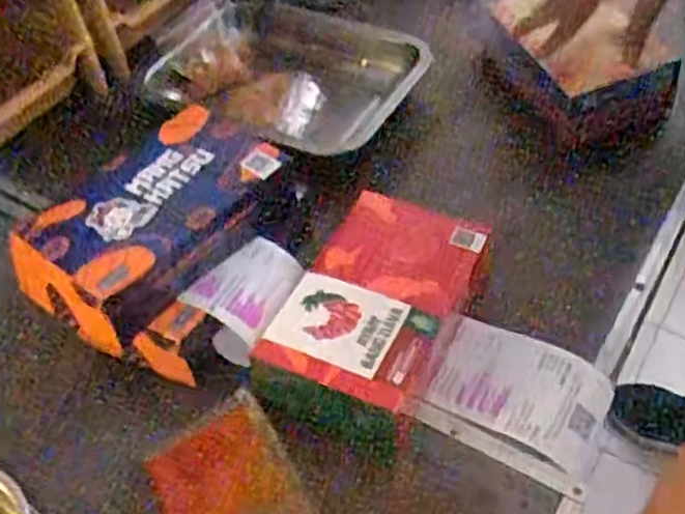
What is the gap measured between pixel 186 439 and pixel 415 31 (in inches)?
18.15

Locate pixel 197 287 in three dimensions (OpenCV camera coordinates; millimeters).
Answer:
(-101, 21, 550)

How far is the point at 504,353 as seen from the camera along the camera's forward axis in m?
0.561

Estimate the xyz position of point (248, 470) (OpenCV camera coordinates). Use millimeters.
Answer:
(-62, 141, 517)

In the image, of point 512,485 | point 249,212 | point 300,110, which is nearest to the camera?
point 512,485

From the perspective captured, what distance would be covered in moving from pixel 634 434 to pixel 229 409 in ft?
0.897

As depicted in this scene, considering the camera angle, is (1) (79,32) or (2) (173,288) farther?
(1) (79,32)

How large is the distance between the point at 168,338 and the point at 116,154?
288 mm

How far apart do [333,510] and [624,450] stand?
19.4 cm

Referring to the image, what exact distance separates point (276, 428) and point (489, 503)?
149mm

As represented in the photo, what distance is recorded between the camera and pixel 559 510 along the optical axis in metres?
0.493

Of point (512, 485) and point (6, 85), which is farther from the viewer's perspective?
point (6, 85)

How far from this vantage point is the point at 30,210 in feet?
2.379

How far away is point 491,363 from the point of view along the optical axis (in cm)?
56.0

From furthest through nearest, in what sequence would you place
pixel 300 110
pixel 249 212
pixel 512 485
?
pixel 300 110 > pixel 249 212 > pixel 512 485

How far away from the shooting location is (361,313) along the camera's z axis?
1.768 ft

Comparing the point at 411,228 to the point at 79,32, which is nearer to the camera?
the point at 411,228

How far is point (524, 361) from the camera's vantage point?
0.555 metres

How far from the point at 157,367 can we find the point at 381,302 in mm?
170

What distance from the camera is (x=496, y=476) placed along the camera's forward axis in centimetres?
50.9

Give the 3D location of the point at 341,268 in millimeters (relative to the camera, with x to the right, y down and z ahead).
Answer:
(-1, 9, 562)

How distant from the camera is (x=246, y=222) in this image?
571 mm

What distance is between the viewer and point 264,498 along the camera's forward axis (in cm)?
50.8
